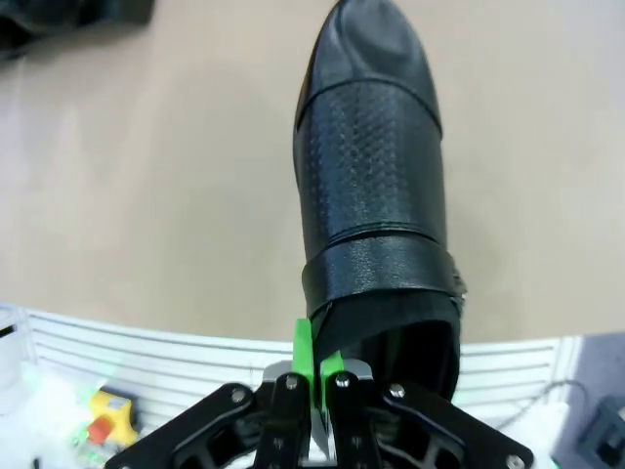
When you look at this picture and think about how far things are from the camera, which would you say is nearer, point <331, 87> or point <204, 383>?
point <331, 87>
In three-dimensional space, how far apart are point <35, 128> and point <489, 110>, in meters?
0.508 m
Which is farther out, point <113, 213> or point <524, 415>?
point <524, 415>
